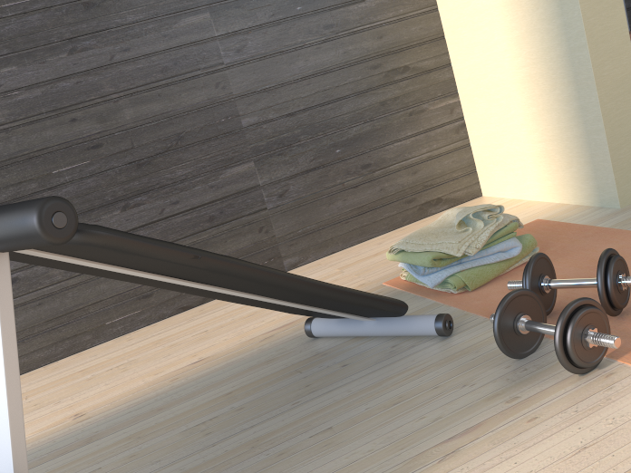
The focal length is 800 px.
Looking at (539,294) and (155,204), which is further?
(155,204)

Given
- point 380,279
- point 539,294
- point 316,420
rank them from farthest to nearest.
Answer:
point 380,279, point 539,294, point 316,420

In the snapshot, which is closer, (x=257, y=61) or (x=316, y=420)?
(x=316, y=420)

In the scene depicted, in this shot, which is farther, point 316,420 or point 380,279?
point 380,279

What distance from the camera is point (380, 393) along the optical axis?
79.8 inches

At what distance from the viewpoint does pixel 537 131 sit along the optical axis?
3.26 metres

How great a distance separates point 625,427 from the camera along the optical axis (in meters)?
1.58

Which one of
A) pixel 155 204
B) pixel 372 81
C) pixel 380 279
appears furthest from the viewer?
pixel 372 81

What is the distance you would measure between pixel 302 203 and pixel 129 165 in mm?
745

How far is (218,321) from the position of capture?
3.02 meters

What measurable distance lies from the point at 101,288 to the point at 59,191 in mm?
406

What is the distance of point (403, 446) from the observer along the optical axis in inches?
68.7

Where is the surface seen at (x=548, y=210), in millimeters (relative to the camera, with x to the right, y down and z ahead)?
(936, -104, 3224)

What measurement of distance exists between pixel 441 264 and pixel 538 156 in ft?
3.25

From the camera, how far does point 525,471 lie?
152 centimetres

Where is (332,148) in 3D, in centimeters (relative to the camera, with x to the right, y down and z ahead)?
(7, -38, 345)

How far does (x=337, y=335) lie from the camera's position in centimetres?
246

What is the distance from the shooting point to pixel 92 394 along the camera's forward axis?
262cm

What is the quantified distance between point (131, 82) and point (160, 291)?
83 centimetres

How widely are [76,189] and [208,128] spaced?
1.87 feet

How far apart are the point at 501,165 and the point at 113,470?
2224 mm

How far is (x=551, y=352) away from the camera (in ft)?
6.51

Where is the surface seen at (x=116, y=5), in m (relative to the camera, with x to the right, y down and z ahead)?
(-0.75, -0.88, 3.05)
